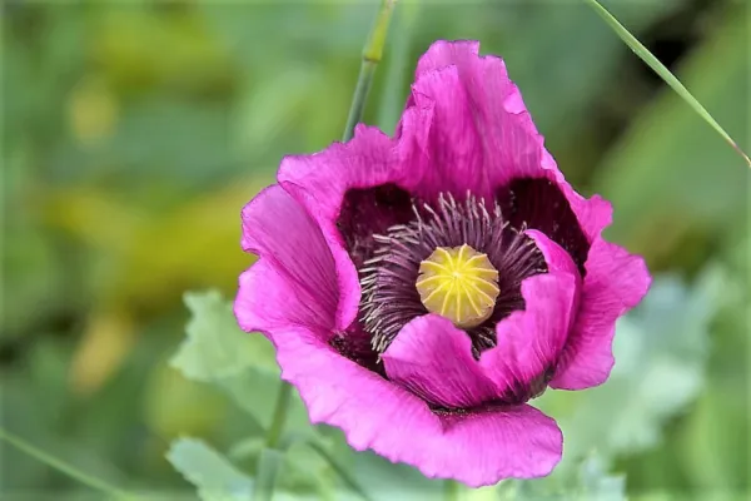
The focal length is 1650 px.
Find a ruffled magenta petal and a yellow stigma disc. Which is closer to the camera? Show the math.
Ruffled magenta petal: pixel (414, 420), depth ≈ 28.1 cm
Yellow stigma disc: pixel (458, 284), depth ≈ 32.5 cm
Compare the depths: 28.1 < 32.5
Closer: ruffled magenta petal
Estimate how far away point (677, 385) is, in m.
0.449
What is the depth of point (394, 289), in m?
0.341
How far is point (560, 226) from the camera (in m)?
0.322
